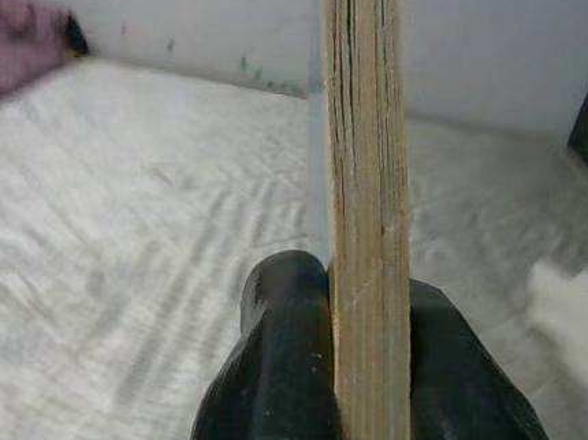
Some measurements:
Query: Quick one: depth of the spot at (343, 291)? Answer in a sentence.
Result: I'd estimate 67 millimeters.
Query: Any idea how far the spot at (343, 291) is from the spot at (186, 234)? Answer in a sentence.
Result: My estimate is 768 millimeters.
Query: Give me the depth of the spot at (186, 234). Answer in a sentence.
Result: The depth is 817 millimeters.
